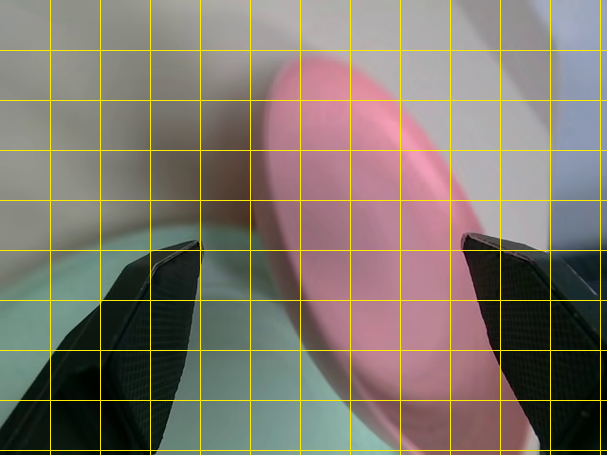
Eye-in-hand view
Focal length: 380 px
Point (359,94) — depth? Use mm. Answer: 225
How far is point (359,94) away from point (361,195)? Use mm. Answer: 63
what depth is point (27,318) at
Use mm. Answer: 107
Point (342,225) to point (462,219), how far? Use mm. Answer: 109
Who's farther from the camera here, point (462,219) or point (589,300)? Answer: point (462,219)
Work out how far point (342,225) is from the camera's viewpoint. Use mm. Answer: 195
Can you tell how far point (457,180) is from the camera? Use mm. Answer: 290
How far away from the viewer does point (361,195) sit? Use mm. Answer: 213
